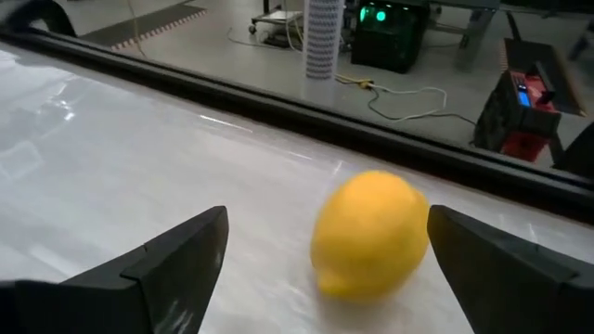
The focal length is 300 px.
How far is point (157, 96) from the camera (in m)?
0.289
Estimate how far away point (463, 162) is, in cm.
21.2
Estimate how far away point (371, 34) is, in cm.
242.4
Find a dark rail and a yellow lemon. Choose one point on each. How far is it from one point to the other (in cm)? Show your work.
Dark rail: at (277, 102), depth ~ 25.5 cm
Yellow lemon: at (372, 231), depth ~ 12.6 cm
Difference across the image ~ 9.6 cm
Depth difference = 25.5 - 12.6 = 12.9 cm
Distance = sqrt(difference across the image**2 + depth difference**2) = sqrt(9.6**2 + 12.9**2) = 16.1 cm
